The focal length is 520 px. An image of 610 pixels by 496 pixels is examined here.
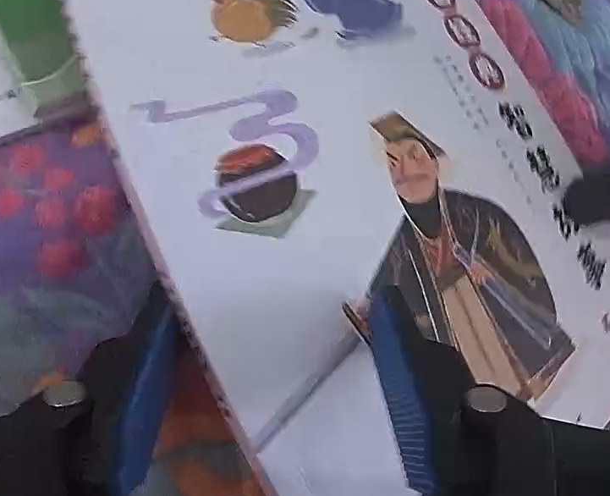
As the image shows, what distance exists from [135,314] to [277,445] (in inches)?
1.75

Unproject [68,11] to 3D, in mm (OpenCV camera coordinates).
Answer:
(-63, -61, 117)

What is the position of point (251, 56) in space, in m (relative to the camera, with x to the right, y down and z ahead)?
(-0.015, -0.054, 0.141)

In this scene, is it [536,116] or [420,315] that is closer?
[420,315]

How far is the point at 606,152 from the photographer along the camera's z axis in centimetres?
21.6

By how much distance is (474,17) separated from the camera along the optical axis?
0.20 metres

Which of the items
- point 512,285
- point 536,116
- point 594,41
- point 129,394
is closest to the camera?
point 129,394

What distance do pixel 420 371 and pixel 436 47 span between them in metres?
0.13

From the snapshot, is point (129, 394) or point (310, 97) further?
point (310, 97)

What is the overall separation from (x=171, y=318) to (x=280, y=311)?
2.8 cm

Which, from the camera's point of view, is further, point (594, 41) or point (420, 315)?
point (594, 41)

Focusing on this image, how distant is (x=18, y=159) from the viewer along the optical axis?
0.11 meters

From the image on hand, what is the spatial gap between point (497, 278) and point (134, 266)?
11.0cm

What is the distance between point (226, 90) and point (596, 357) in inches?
6.35

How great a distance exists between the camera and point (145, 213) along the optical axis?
4.59 inches

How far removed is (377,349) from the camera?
4.56 inches

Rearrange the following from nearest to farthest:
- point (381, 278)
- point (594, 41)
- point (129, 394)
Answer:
point (129, 394) → point (381, 278) → point (594, 41)

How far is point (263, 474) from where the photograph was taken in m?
0.11

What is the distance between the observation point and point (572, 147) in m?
0.20

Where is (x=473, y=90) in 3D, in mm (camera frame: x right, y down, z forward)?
(64, -57, 183)

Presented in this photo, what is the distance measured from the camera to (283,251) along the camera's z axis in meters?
0.13

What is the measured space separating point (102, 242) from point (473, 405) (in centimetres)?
8.7

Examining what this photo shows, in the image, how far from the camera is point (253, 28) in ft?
0.47
